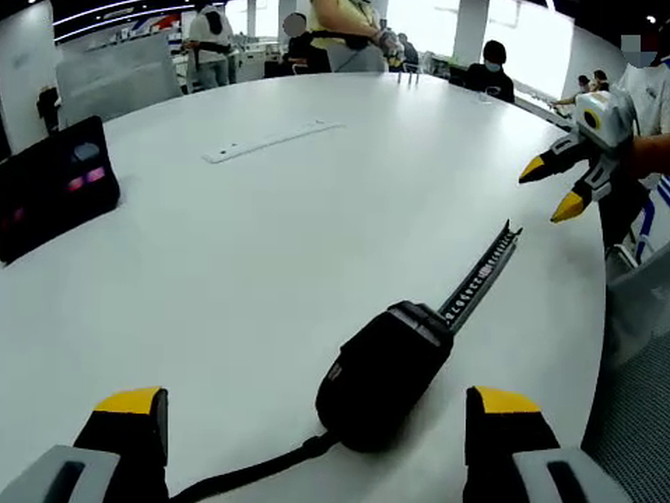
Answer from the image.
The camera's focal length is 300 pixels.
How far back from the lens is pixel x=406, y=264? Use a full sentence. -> From the look of it, pixel x=406, y=264 is 12 inches from the camera.
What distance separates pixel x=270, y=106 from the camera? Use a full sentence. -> Pixel x=270, y=106 has a depth from the camera of 28 inches.
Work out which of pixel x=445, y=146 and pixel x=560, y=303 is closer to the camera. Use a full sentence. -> In the depth comparison of pixel x=445, y=146 and pixel x=560, y=303, the closer one is pixel x=560, y=303.
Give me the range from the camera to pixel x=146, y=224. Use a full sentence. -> Relative to the camera, pixel x=146, y=224 sits at a depth of 12 inches.
